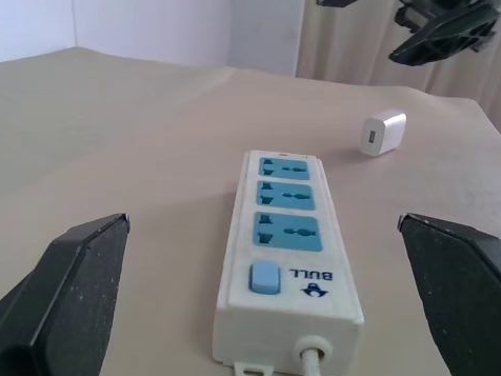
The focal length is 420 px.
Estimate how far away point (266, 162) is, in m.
0.28
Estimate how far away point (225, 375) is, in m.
0.17
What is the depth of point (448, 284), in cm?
8.2
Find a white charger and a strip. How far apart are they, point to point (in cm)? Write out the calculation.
White charger: pixel (381, 134), depth ≈ 39.4 cm
Strip: pixel (286, 251), depth ≈ 18.9 cm
Offset in the image plane ≈ 14.9 cm
Depth offset = 39.4 − 18.9 = 20.5 cm
Distance = √(offset in the image plane² + depth offset²) = √(14.9² + 20.5²) = 25.3 cm
